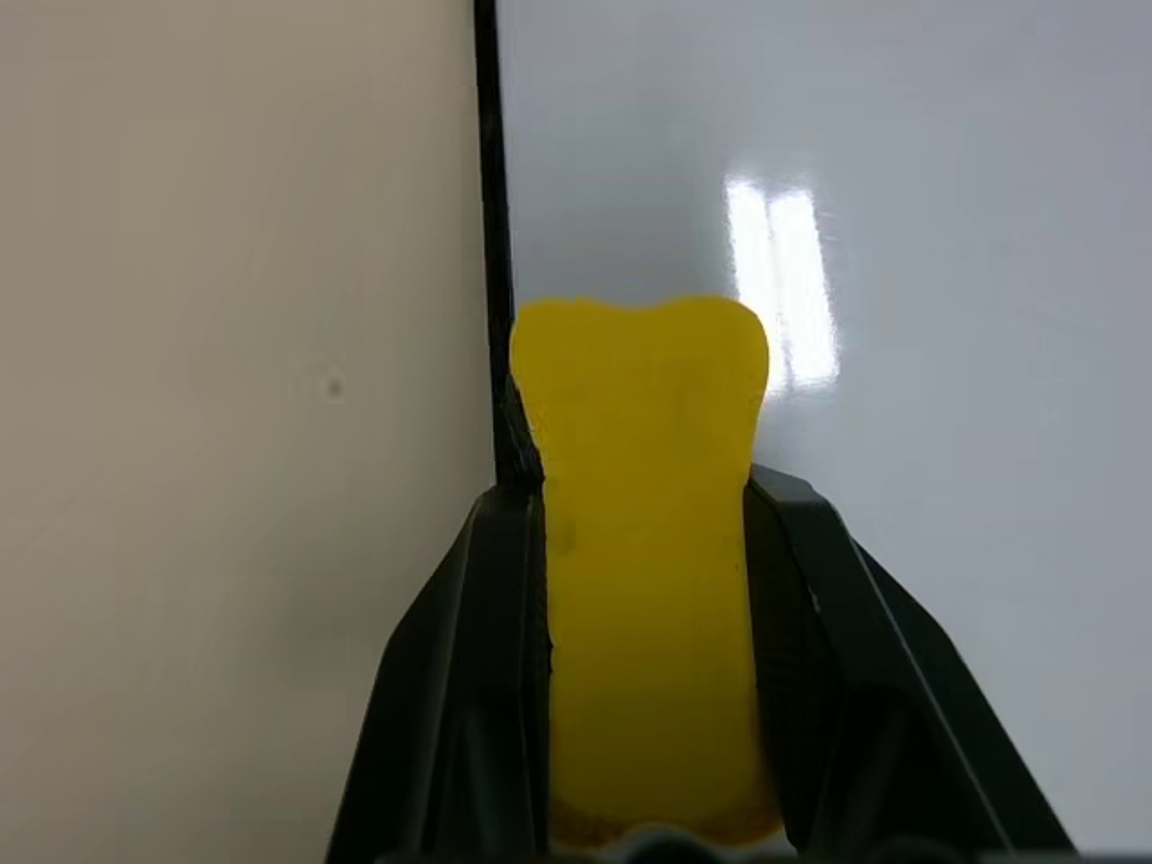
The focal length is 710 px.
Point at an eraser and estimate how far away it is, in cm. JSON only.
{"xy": [645, 542], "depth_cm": 8.2}
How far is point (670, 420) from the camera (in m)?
0.09
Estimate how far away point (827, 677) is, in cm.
6.3
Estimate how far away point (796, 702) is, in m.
0.07
